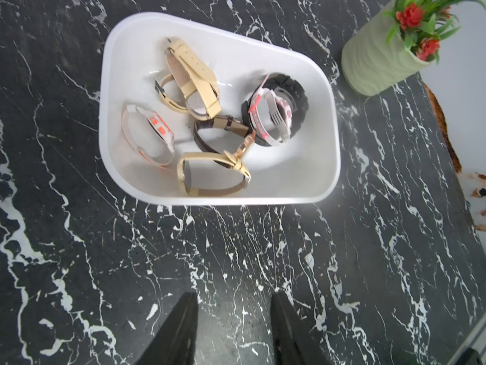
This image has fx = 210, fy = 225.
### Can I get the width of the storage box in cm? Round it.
16 centimetres

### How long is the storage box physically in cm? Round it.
24 centimetres

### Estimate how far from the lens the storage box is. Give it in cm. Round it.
25 centimetres

